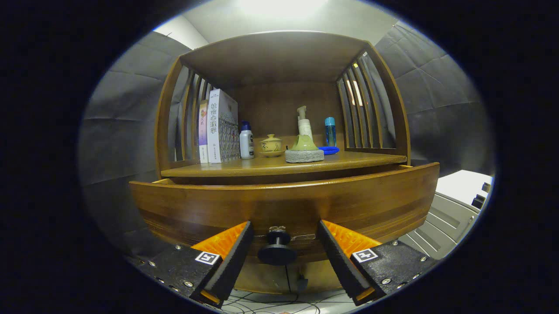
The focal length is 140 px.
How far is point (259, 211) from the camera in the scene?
142 millimetres

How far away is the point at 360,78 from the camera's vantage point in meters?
0.323

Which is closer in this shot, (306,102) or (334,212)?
(334,212)

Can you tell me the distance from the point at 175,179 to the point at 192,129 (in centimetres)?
22.5

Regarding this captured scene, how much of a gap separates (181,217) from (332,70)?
0.636m

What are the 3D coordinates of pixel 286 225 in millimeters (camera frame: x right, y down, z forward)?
(4, 79, 143)

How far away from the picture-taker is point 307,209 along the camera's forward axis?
141 millimetres

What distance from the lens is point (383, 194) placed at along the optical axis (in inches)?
5.41

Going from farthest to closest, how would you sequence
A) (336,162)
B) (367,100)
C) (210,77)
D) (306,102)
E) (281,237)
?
1. (306,102)
2. (210,77)
3. (367,100)
4. (336,162)
5. (281,237)

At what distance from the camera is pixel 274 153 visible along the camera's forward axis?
0.440 metres

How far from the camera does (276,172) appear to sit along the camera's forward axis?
20.8 centimetres

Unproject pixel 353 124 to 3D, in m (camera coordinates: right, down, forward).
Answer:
(0.247, -0.154, 0.442)

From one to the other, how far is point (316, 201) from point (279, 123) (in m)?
0.470

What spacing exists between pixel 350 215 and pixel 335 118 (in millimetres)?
505

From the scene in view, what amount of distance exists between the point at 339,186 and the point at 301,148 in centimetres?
12.7

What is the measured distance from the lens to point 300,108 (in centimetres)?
47.7

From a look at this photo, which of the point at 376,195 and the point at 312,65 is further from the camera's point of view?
the point at 312,65

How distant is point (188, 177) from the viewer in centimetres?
21.8

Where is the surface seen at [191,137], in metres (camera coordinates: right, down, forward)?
(-0.276, -0.087, 0.363)

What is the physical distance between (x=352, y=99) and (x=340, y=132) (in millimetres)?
172

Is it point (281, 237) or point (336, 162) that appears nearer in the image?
point (281, 237)

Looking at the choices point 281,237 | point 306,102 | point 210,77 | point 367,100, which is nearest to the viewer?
point 281,237

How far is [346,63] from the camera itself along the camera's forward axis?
1.101 ft
